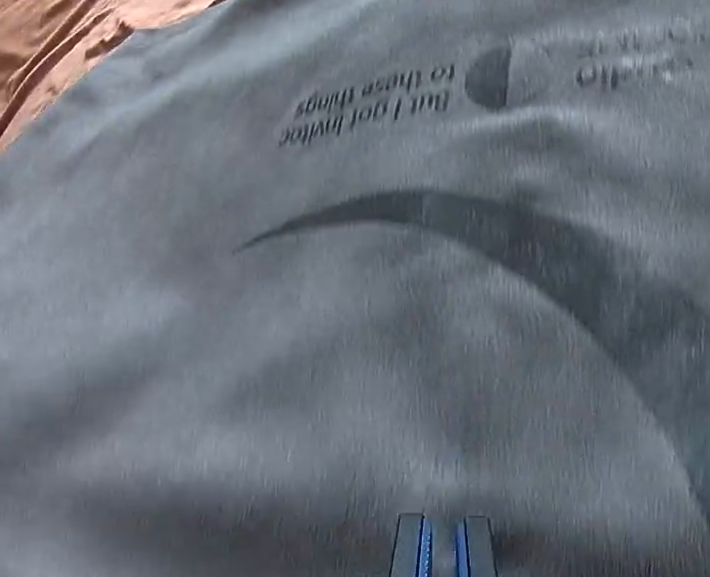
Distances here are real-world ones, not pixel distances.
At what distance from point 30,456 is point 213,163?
10.3 cm

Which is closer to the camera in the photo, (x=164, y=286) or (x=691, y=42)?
(x=691, y=42)

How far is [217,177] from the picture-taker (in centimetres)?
18.5

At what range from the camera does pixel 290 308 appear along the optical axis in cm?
14.8

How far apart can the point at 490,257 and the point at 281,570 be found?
0.258 ft

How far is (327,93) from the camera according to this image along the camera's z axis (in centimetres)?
18.0

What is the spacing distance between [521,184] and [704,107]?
0.148 feet

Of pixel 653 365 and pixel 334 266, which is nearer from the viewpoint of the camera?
pixel 653 365

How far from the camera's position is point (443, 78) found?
0.16 metres

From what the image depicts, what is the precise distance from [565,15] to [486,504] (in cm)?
12.4

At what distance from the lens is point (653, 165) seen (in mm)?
119

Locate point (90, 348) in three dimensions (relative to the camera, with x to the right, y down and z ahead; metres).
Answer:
(-0.078, 0.015, 0.172)

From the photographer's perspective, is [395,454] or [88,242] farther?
[88,242]

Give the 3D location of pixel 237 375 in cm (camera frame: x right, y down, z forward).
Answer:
(-2.8, 2.0, 14.5)

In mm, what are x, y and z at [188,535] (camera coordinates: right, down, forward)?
(-39, 54, 131)

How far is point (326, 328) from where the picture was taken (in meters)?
0.14

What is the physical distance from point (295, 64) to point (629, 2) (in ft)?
0.34

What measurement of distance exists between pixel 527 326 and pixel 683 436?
0.04 m

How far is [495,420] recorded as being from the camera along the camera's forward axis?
115mm

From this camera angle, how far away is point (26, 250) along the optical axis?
0.713 ft

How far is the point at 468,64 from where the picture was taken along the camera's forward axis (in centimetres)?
15.8
